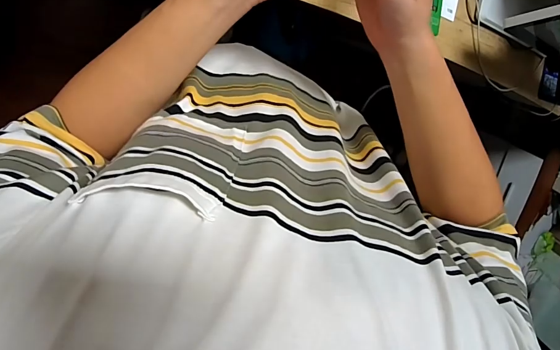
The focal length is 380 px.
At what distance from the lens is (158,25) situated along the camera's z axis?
294 millimetres

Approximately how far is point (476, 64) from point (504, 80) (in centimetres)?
10.9

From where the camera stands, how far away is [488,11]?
0.63 m

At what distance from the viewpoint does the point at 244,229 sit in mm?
217

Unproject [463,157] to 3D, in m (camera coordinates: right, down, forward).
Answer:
(0.181, -0.011, 0.344)

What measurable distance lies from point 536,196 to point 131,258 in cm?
168.2

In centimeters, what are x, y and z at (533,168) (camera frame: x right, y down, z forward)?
(109.6, 2.1, 137.3)

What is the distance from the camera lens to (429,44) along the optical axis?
28.9cm

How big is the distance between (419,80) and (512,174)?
1460 millimetres

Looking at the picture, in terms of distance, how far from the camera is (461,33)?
0.67 metres

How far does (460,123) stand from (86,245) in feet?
1.07

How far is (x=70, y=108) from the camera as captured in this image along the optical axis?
0.30 metres

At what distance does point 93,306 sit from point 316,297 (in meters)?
0.11

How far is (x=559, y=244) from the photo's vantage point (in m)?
1.47

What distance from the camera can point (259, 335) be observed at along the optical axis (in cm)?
16.7

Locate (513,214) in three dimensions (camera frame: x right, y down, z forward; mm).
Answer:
(989, 207, 1387)

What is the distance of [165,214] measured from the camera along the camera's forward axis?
0.21m
